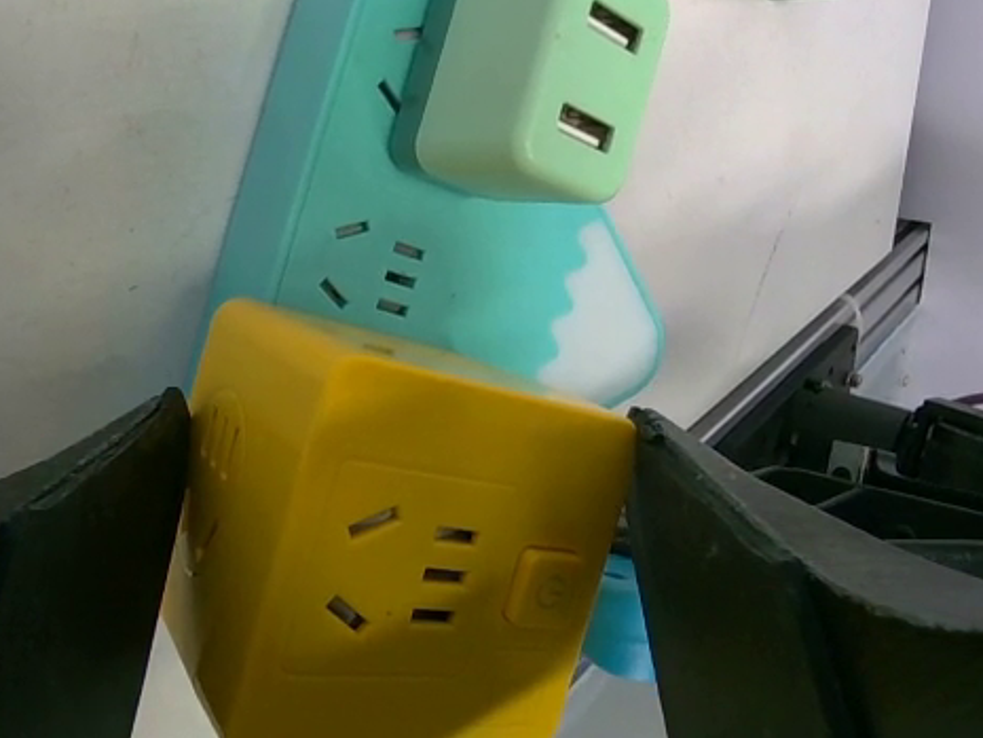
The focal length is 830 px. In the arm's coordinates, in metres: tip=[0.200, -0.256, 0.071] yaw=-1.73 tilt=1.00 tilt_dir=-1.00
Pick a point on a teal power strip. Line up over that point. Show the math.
Teal power strip: pixel (341, 214)
Spot straight below the gripper: (410, 423)
Offset right in the picture ~ 0.010 m, after correcting for the viewing angle (in raw pixels, the point is left of the landing spot)
Offset up in the picture ~ 0.034 m
Picture right, in the arm's axes = (cos(yaw), sin(yaw)) = (cos(-1.73), sin(-1.73)) = (-0.159, -0.987)
Picture up, in the arm's axes = (-sin(yaw), cos(yaw)) = (0.987, -0.159)
Move = offset right * picture right + offset up * picture up = 0.010 * (-0.159, -0.987) + 0.034 * (0.987, -0.159) = (0.032, -0.015) m
Goal = tip + move = (0.200, -0.256) + (0.032, -0.015) = (0.232, -0.271) m
Distance to move = sqrt(0.032**2 + (-0.015)**2) = 0.035 m
Lined up already (within 0.02 m)? 0.035 >= 0.02, so no
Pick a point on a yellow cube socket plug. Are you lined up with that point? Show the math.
Yellow cube socket plug: pixel (394, 542)
Spot straight below the gripper: (410, 423)
Offset right in the picture ~ -0.028 m
Offset up in the picture ~ -0.002 m
Picture right, in the arm's axes = (cos(yaw), sin(yaw)) = (cos(-1.73), sin(-1.73)) = (-0.159, -0.987)
Picture up, in the arm's axes = (-sin(yaw), cos(yaw)) = (0.987, -0.159)
Move = offset right * picture right + offset up * picture up = -0.028 * (-0.159, -0.987) + (-0.002) * (0.987, -0.159) = (0.002, 0.028) m
Goal = tip + move = (0.200, -0.256) + (0.002, 0.028) = (0.202, -0.228) m
Distance to move = sqrt(0.002**2 + 0.028**2) = 0.028 m
Lined up (within 0.02 m)? 0.028 >= 0.02, so no
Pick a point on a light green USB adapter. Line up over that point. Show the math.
Light green USB adapter: pixel (531, 70)
Spot straight below the gripper: (410, 423)
Offset right in the picture ~ 0.015 m
Offset up in the picture ~ 0.061 m
Picture right, in the arm's axes = (cos(yaw), sin(yaw)) = (cos(-1.73), sin(-1.73)) = (-0.159, -0.987)
Picture up, in the arm's axes = (-sin(yaw), cos(yaw)) = (0.987, -0.159)
Move = offset right * picture right + offset up * picture up = 0.015 * (-0.159, -0.987) + 0.061 * (0.987, -0.159) = (0.058, -0.025) m
Goal = tip + move = (0.200, -0.256) + (0.058, -0.025) = (0.258, -0.281) m
Distance to move = sqrt(0.058**2 + (-0.025)**2) = 0.063 m
Lined up already (within 0.02 m)? 0.063 >= 0.02, so no
